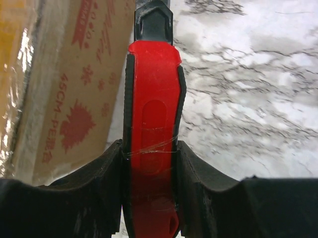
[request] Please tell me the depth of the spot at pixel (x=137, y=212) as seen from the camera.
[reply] 0.113 metres
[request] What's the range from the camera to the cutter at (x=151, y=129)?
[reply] 0.103 metres
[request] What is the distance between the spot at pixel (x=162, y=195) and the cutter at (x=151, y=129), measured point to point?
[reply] 0.040 metres
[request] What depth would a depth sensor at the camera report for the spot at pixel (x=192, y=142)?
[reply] 0.236 metres
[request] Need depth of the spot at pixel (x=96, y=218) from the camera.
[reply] 0.068 metres
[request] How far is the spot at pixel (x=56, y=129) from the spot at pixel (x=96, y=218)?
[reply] 0.107 metres
